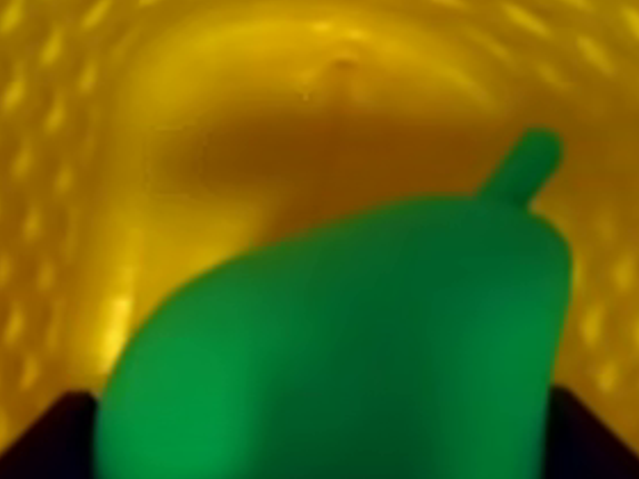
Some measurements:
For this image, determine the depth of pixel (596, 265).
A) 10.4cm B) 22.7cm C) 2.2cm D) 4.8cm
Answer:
B
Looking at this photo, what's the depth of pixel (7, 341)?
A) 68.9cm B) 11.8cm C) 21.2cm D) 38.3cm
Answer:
C
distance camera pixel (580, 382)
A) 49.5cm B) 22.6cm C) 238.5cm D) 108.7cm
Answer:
B
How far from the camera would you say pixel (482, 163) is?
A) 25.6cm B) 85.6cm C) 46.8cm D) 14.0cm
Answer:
A
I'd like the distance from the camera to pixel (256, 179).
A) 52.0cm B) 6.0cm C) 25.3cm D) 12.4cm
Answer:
C
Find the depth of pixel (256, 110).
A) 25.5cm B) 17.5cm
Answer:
A
